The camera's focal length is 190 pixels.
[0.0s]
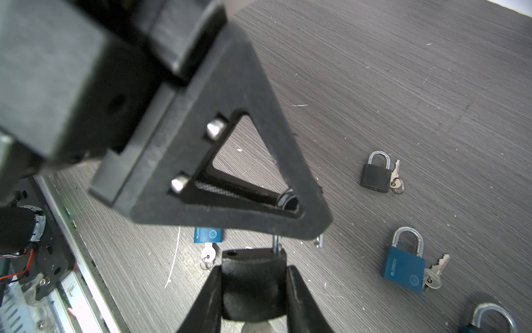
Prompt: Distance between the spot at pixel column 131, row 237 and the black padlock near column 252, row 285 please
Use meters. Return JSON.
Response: {"estimate_m": 0.272}

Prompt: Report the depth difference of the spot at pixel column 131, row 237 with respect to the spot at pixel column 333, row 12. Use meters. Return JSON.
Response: {"estimate_m": -0.066}

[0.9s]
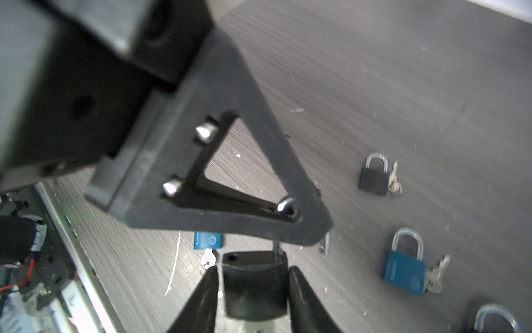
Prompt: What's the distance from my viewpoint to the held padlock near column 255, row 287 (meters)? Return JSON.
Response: {"estimate_m": 0.084}

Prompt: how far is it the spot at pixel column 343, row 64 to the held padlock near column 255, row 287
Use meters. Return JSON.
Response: {"estimate_m": 0.345}

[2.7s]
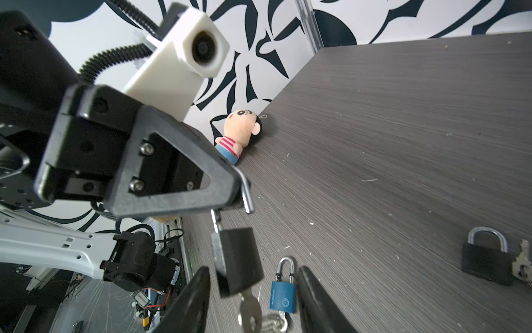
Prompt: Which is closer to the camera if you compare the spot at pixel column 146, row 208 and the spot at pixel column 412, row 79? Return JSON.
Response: {"estimate": "spot at pixel column 146, row 208"}

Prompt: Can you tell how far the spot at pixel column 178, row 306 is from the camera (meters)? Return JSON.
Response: {"estimate_m": 0.067}

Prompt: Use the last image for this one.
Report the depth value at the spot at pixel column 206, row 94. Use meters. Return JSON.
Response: {"estimate_m": 0.620}

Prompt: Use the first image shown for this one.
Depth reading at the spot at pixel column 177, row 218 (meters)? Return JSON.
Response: {"estimate_m": 0.068}

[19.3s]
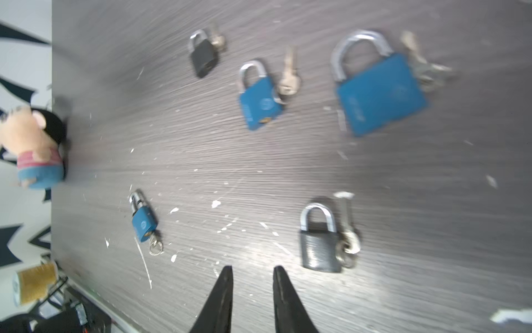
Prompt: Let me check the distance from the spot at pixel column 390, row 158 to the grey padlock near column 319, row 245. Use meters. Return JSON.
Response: {"estimate_m": 0.081}

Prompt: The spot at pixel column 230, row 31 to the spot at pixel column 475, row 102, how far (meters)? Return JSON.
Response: {"estimate_m": 0.217}

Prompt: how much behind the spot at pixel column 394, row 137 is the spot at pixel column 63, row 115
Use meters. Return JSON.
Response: {"estimate_m": 0.333}

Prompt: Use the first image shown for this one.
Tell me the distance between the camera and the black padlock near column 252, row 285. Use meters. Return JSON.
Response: {"estimate_m": 0.079}

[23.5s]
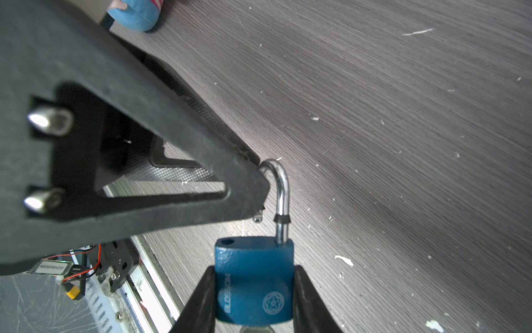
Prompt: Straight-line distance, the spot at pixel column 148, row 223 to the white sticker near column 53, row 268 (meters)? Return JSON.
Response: {"estimate_m": 0.317}

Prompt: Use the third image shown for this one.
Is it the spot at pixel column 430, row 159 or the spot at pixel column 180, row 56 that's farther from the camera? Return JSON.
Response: {"estimate": "spot at pixel column 430, row 159"}

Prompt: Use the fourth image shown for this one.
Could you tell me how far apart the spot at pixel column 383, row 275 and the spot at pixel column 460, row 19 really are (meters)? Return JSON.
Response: {"estimate_m": 0.166}

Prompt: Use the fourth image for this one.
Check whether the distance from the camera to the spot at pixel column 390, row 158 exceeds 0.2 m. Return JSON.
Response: {"estimate": false}

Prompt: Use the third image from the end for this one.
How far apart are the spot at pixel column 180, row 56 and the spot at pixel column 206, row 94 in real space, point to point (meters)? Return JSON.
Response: {"estimate_m": 0.528}

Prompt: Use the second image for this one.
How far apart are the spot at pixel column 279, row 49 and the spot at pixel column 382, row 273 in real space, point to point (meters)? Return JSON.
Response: {"estimate_m": 0.358}

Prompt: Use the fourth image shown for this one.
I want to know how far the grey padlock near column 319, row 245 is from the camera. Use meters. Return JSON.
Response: {"estimate_m": 0.149}

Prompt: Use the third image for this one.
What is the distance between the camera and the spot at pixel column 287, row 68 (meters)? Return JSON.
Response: {"estimate_m": 0.704}

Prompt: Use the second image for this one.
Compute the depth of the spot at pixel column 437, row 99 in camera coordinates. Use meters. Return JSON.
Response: {"estimate_m": 0.270}

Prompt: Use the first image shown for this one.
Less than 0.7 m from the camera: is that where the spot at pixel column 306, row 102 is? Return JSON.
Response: {"estimate": true}

